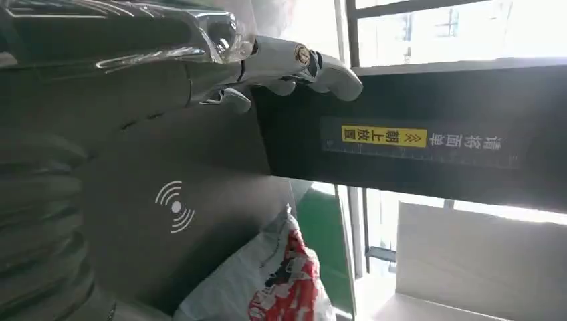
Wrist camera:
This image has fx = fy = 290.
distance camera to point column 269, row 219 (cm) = 49
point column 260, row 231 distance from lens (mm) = 474
